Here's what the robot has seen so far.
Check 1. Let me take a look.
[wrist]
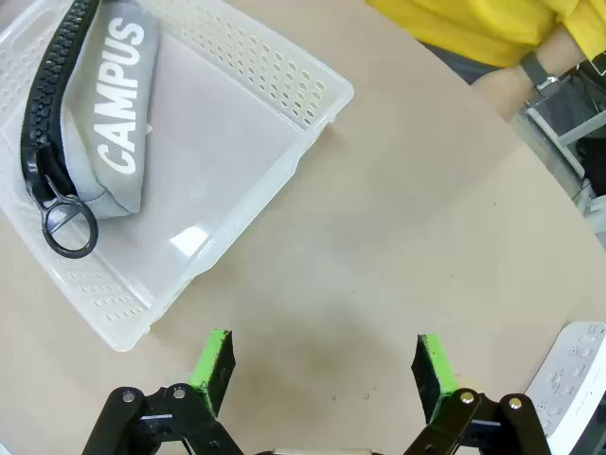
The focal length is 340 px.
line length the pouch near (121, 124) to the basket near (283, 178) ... 142 millimetres
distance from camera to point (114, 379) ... 227 millimetres
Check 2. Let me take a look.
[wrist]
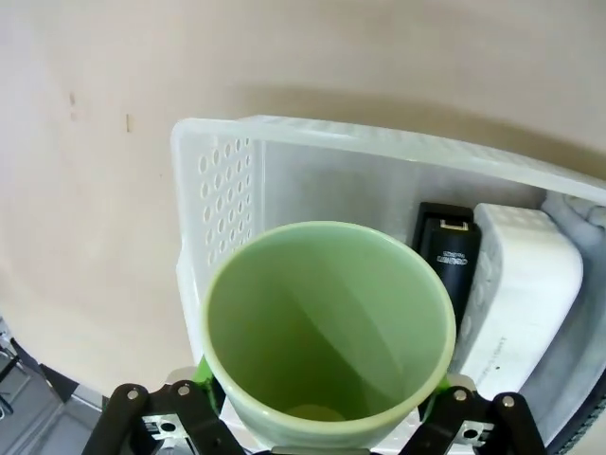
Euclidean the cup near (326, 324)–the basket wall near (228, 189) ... 81 millimetres
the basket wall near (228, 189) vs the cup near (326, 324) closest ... The cup
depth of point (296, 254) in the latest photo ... 125 millimetres
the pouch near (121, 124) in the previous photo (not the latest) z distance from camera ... 232 millimetres
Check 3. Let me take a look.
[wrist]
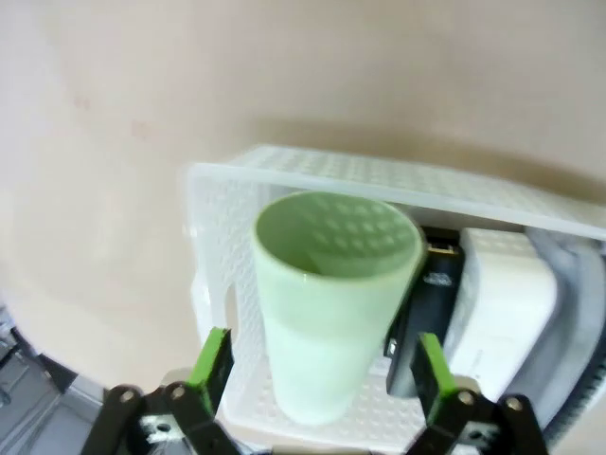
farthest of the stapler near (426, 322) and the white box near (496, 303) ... The stapler
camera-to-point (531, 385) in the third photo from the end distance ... 264 millimetres
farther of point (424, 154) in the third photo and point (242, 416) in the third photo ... Point (242, 416) in the third photo
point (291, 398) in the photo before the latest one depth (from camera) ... 163 millimetres
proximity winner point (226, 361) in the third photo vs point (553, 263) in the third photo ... Point (226, 361) in the third photo
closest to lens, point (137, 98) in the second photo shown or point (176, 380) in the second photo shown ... Point (176, 380) in the second photo shown
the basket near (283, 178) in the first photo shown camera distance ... 205 millimetres
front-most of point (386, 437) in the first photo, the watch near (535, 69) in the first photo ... Point (386, 437) in the first photo
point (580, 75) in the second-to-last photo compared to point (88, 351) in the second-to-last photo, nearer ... Point (580, 75) in the second-to-last photo
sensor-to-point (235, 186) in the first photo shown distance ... 262 millimetres
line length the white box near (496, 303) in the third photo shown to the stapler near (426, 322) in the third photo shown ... 51 millimetres
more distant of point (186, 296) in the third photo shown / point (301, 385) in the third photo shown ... Point (186, 296) in the third photo shown
